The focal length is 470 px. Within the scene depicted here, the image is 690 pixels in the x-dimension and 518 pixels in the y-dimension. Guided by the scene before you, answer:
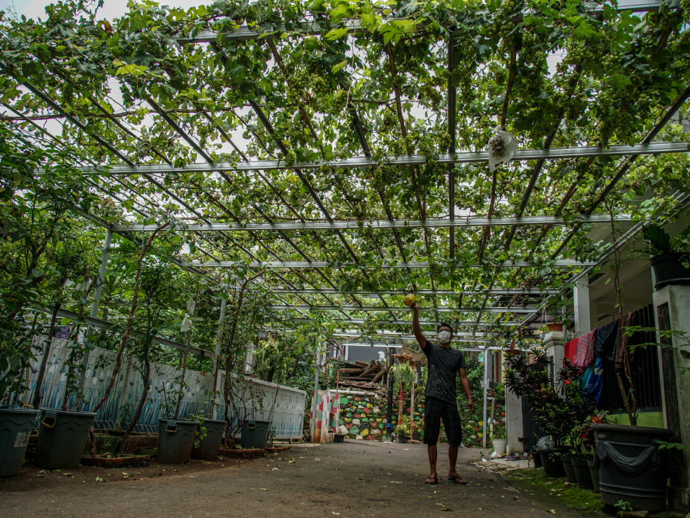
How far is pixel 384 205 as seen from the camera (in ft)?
19.2

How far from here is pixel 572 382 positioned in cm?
629

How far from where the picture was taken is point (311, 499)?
4.06 metres

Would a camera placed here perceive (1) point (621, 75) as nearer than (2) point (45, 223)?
Yes

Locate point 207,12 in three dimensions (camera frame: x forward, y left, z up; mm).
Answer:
(3596, 1063, 1905)

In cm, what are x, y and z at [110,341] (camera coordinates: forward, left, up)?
(582, 295, -103)

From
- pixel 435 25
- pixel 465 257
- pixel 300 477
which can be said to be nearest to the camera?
pixel 435 25

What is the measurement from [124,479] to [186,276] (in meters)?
3.12

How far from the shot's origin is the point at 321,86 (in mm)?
3707

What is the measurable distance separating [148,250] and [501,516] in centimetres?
501

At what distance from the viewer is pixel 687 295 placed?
4315mm

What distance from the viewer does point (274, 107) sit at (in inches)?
162

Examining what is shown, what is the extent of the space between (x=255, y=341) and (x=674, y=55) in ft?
23.5

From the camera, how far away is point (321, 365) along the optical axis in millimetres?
14814

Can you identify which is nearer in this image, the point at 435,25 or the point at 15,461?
the point at 435,25

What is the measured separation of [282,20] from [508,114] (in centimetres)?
203

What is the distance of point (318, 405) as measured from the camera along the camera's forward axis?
48.1ft

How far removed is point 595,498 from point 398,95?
14.1 ft

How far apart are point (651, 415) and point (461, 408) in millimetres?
13665

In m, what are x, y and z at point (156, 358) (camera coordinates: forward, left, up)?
(6.98, 2.84, -1.50)

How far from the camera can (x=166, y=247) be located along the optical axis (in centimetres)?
632

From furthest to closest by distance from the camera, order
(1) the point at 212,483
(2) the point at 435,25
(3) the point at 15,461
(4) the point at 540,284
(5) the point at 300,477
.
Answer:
(4) the point at 540,284
(5) the point at 300,477
(1) the point at 212,483
(3) the point at 15,461
(2) the point at 435,25

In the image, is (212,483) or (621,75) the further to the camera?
(212,483)
